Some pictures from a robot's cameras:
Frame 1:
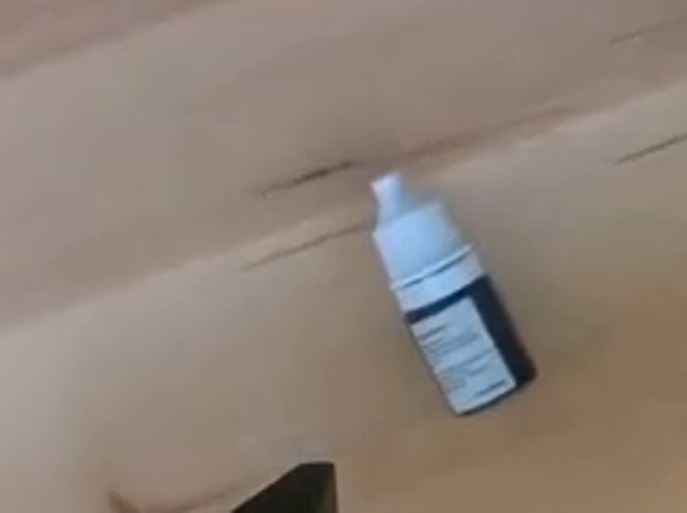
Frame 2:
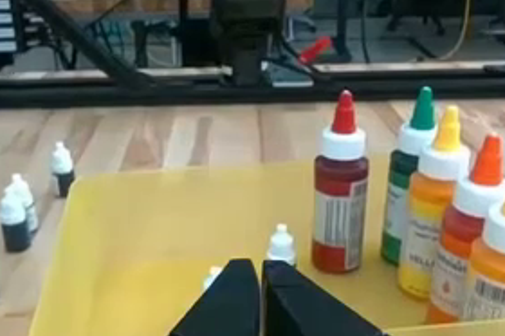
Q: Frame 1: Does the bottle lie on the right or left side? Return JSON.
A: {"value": "right"}
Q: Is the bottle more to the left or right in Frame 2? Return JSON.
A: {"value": "right"}
